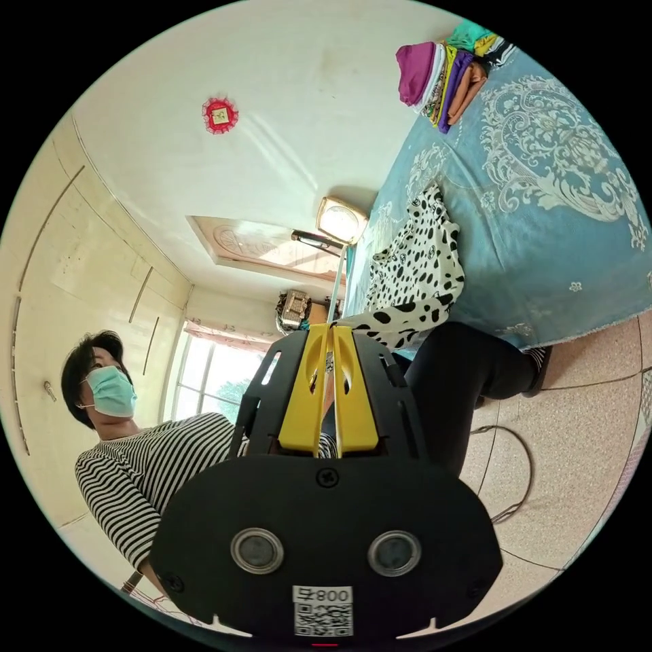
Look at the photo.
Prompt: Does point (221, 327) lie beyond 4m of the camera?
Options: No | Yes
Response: No

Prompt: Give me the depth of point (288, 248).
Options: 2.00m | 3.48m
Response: 2.00m

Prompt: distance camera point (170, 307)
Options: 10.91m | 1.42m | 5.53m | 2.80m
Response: 2.80m

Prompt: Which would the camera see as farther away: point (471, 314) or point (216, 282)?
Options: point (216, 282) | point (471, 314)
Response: point (216, 282)

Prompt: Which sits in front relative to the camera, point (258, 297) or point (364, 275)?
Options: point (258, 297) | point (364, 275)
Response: point (364, 275)

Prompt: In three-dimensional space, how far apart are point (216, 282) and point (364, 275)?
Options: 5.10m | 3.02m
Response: 3.02m

